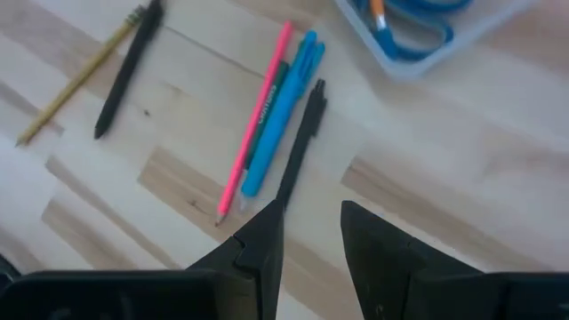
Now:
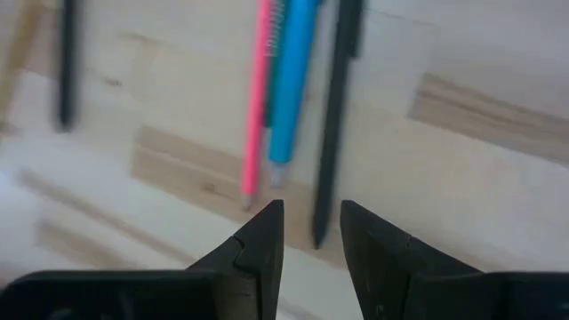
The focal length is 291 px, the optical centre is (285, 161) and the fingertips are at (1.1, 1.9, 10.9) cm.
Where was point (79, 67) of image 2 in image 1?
[127, 96]
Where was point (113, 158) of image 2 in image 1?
[127, 164]
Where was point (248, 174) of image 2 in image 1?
[225, 199]
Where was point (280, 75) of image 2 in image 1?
[263, 136]
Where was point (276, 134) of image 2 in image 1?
[250, 175]
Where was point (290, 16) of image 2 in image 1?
[277, 101]
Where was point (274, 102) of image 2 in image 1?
[254, 153]
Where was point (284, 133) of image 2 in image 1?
[256, 176]
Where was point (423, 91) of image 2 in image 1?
[353, 167]
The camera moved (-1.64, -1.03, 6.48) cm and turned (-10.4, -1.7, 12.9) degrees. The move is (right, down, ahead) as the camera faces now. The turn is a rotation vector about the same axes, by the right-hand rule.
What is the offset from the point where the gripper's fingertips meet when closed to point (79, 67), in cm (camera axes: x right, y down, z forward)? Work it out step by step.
Match in image 1: (127, 96)
Lens distortion: small
With the camera's turn undone = (127, 96) rotated by (10.4, 1.7, -12.9) degrees = (114, 78)
Parallax in x = 114 - 79 = 35 px
Pixels from centre = 114 - 285 = -171 px
Depth = (focal length * move right - pixels from centre * move ahead) / parallax = (291 * (-1.64) - (-171) * 6.48) / 35 = (-477.24 - (-1108.08)) / 35 = 630.84 / 35 = 18.0 cm
Right of the camera ≈ -12.9 cm
Down from the camera ≈ -6.0 cm
From the fingertips = (right, down, depth) - fingertips = (-12.9, -6.0, 18.0) - (1.1, 1.9, 10.9) = (-14.0, -7.9, 7.1) cm
Between the fingers? no
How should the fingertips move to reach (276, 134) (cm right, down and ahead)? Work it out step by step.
Match in image 1: (250, 175)
Lens distortion: small, but the shift is too small to rely on once the turn is undone
Depth by eye ≈ 15.2 cm
Right of the camera = (x - centre x) * depth / focal length = (276 - 285) * 15.2 / 291 = -0.5 cm
Down from the camera = (y - centre y) * depth / focal length = (134 - 161) * 15.2 / 291 = -1.4 cm
From the fingertips = (right, down, depth) - fingertips = (-0.5, -1.4, 15.2) - (1.1, 1.9, 10.9) = (-1.6, -3.3, 4.3) cm
Between the fingers? no
